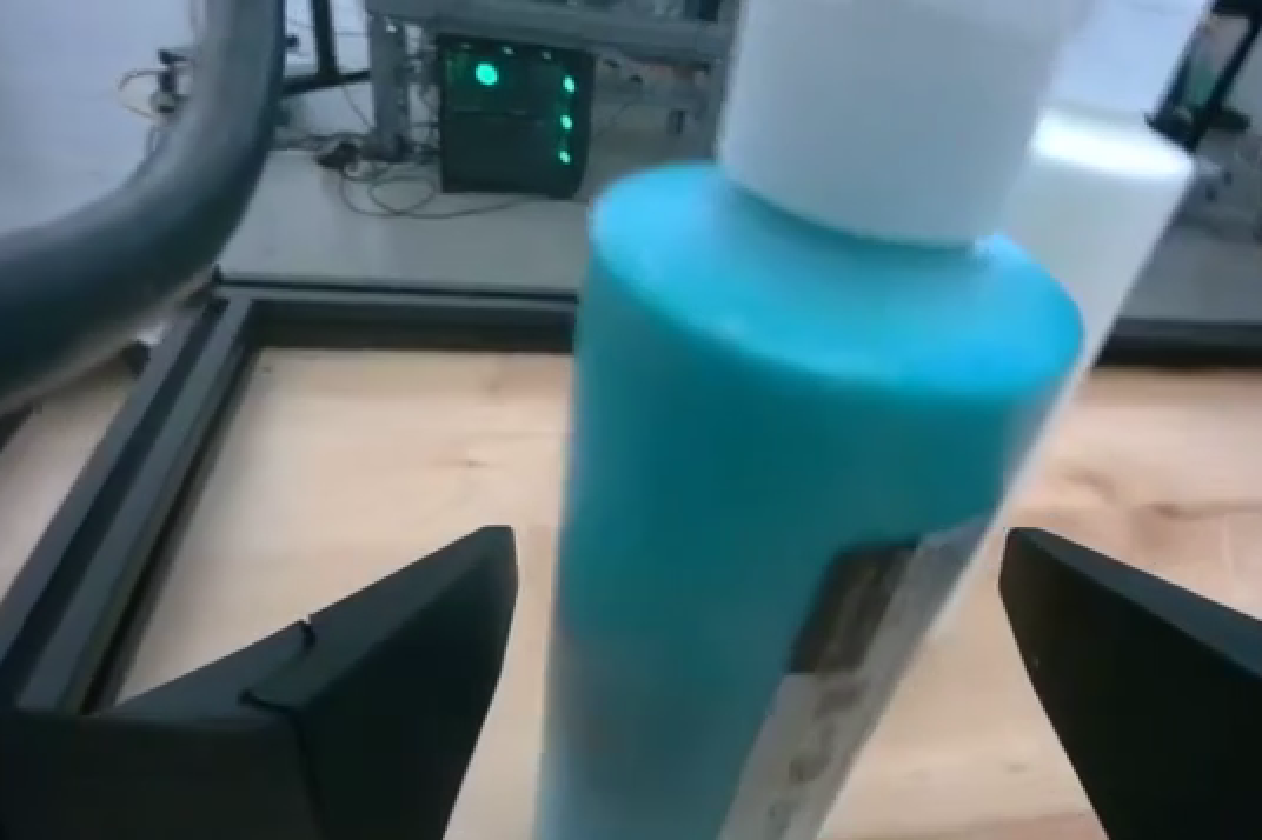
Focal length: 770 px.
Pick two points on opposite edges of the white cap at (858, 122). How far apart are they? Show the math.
Physical size ~ 2.4 cm
Edges: (724, 122), (1034, 122)
Apparent size = 1034 - 724 = 310 px
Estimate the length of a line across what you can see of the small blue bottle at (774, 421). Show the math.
Physical size ~ 4.0 cm
Edges: (574, 403), (1027, 444)
Apparent size = sqrt((1027 - 574)**2 + (444 - 403)**2) = 455 px
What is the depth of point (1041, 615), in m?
0.097
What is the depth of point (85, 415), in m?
0.212
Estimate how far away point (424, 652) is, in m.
0.076
